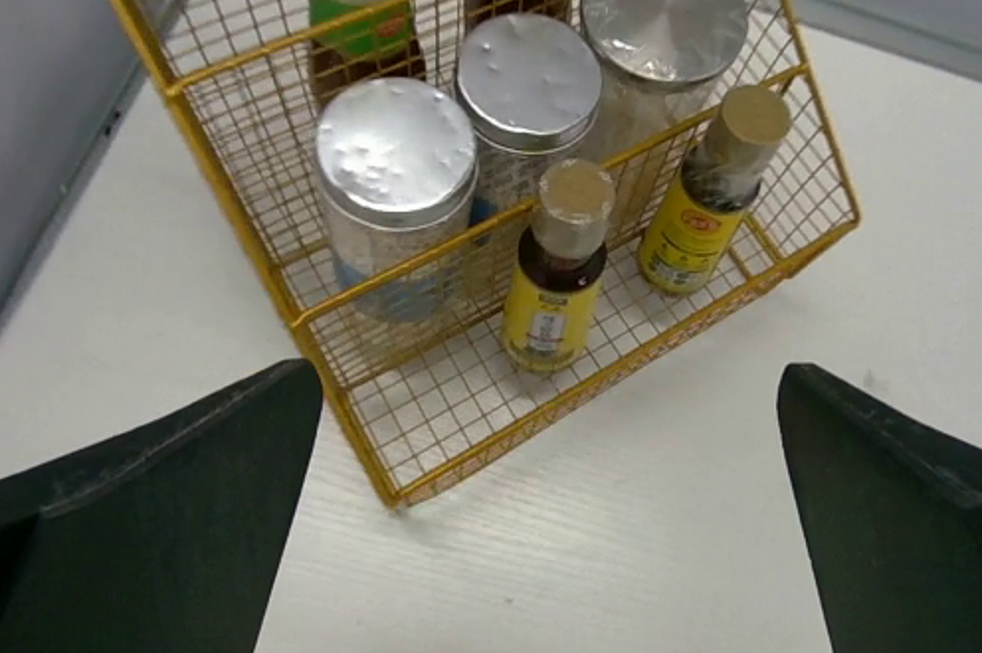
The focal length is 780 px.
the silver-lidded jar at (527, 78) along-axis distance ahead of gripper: 0.169 m
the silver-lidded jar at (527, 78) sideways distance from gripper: 0.015 m to the left
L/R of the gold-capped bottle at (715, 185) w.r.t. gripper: Right
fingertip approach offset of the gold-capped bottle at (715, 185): 0.159 m
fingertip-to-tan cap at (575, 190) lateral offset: 0.004 m to the right
